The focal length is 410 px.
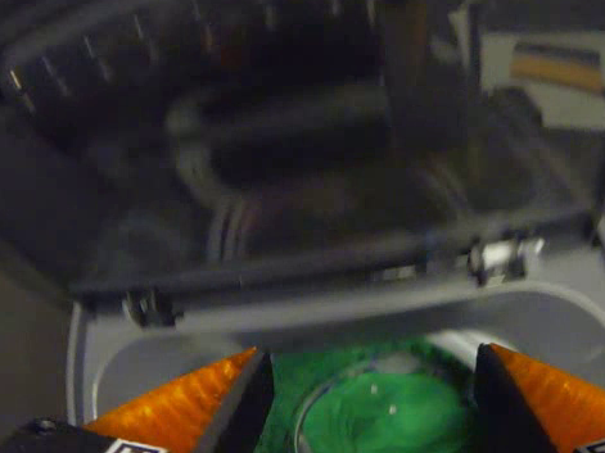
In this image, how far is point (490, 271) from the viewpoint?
0.227 m

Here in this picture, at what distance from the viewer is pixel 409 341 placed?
0.253m

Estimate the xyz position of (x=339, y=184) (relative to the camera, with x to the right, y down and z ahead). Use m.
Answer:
(0.019, -0.024, 0.207)

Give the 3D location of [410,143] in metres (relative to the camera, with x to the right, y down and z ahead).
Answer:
(0.050, -0.045, 0.185)

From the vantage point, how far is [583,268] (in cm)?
21.7

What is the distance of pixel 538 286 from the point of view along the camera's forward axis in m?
0.205

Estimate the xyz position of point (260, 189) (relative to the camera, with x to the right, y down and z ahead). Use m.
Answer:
(-0.022, -0.021, 0.210)

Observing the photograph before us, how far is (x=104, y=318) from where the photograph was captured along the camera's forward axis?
1.067 ft

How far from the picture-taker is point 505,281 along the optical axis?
0.720 ft

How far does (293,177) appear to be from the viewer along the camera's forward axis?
204mm

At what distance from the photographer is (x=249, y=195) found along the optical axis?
0.214 meters

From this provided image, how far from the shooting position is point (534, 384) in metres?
0.113
